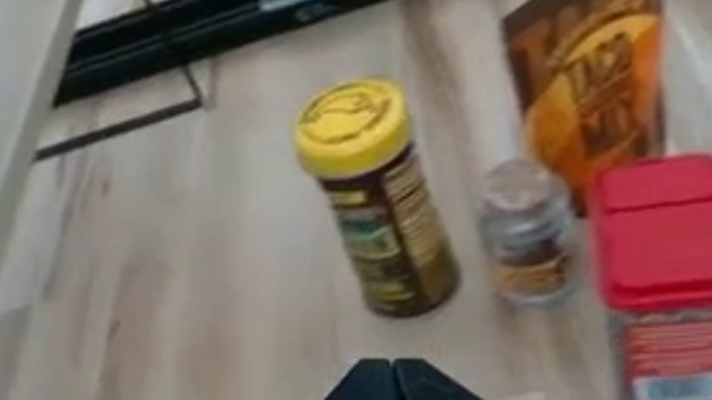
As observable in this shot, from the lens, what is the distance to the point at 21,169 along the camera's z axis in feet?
1.08

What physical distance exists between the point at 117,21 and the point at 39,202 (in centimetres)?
18.8

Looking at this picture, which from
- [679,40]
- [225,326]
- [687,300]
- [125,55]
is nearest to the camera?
[687,300]

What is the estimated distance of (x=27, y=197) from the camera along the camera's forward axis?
579mm

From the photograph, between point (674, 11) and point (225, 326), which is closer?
point (225, 326)

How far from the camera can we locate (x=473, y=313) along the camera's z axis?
38.7cm

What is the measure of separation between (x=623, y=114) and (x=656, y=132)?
3.0cm

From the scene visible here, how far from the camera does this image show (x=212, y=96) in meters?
0.59

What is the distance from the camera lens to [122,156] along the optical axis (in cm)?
57.5

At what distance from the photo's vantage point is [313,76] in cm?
57.3

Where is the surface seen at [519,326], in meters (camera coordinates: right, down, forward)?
(0.073, 0.057, 0.374)

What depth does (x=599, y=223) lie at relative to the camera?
0.973ft

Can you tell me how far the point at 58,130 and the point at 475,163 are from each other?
33.7 cm

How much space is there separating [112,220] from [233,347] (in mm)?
156

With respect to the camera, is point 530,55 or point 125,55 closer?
point 530,55

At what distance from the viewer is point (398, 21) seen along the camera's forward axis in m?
0.59

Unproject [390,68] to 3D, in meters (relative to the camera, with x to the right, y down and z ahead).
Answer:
(0.022, -0.085, 0.552)

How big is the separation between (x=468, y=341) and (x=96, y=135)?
1.142ft

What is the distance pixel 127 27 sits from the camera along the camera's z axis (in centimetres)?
67.4

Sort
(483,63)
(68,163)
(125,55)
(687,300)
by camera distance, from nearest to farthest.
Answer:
(687,300), (483,63), (68,163), (125,55)

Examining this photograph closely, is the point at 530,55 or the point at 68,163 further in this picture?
the point at 68,163

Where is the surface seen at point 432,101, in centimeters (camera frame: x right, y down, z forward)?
(4.5, -5.8, 51.1)
